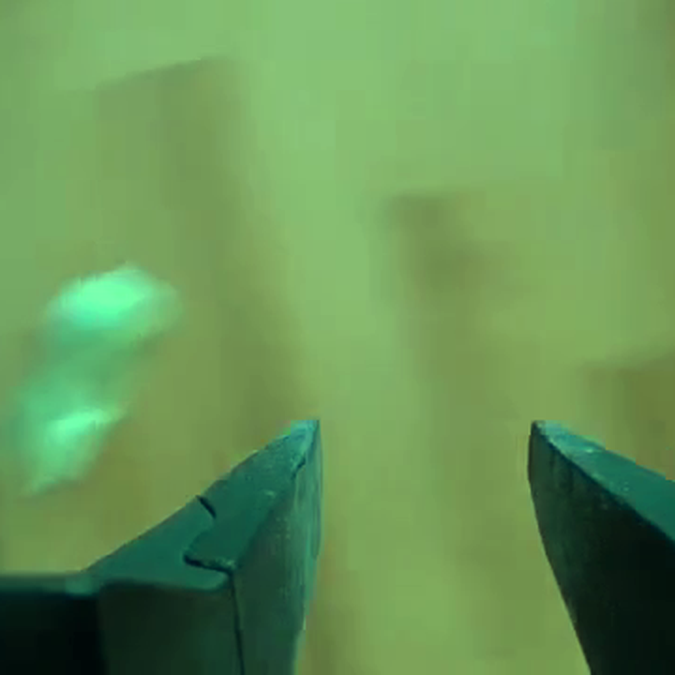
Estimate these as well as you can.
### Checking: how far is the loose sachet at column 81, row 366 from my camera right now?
About 176 mm

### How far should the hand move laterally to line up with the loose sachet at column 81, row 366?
95 mm to the left

